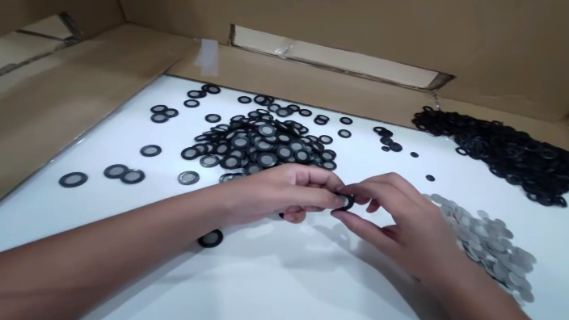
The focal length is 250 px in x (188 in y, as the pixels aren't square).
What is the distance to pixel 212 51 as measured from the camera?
0.515m

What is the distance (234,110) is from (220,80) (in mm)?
110

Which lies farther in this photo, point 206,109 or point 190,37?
point 190,37

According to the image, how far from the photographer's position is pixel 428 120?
476 millimetres

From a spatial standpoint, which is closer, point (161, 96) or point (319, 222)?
point (319, 222)

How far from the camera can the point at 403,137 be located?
0.437m

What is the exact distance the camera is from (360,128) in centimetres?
43.9

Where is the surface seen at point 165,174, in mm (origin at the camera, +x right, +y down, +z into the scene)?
(-144, 22, 330)

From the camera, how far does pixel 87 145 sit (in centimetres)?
34.5

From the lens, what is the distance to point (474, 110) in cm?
54.8

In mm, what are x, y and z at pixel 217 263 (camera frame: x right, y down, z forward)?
(-64, 133, 267)

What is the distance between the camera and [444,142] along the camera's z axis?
45.1 cm

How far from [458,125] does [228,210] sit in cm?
47.0

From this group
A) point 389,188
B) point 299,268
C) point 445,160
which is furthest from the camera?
point 445,160

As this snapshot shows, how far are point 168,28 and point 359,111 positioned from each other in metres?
0.476

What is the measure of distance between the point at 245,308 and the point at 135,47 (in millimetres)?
570

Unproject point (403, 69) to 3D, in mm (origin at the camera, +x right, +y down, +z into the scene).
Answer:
(301, -301, 594)

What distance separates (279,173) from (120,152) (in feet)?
0.742

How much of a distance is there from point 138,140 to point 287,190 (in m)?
0.253

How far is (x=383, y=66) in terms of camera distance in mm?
589

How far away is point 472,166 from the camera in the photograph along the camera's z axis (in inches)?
16.40

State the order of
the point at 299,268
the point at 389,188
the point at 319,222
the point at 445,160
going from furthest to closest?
the point at 445,160, the point at 319,222, the point at 299,268, the point at 389,188

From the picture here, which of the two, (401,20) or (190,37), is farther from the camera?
(190,37)
